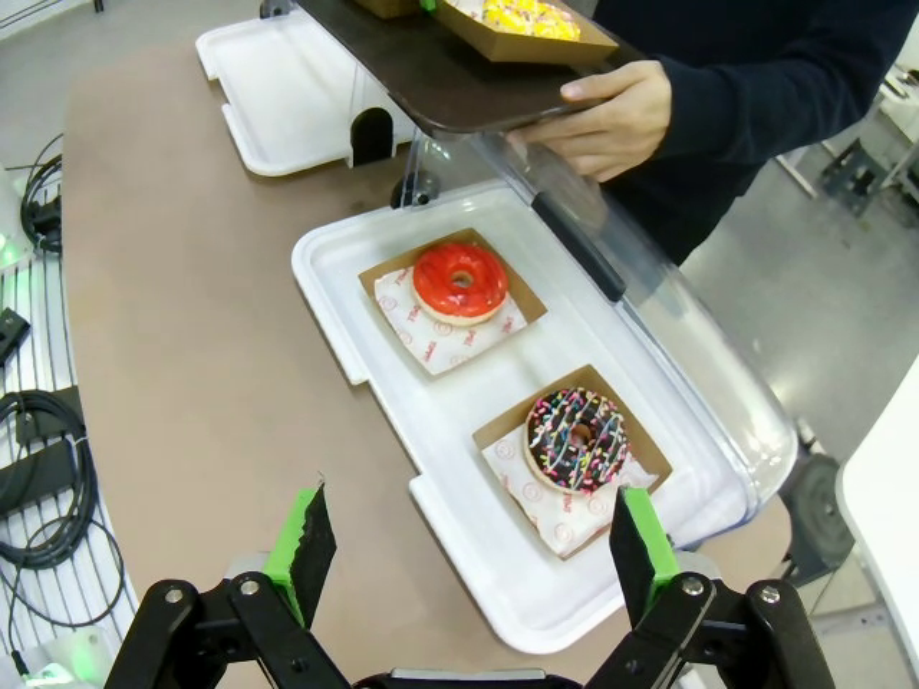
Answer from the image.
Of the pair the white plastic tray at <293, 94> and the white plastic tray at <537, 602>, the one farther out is the white plastic tray at <293, 94>.
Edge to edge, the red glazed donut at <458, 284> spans 9 centimetres.
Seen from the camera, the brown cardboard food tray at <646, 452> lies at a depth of 45 centimetres.
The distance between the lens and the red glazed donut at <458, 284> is 50 centimetres.
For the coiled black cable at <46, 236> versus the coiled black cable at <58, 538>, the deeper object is the coiled black cable at <46, 236>.
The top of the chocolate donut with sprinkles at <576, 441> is 5 centimetres above the tabletop.
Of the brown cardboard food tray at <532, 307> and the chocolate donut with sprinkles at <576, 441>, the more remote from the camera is the brown cardboard food tray.
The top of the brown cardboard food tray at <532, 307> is 3 centimetres above the tabletop.
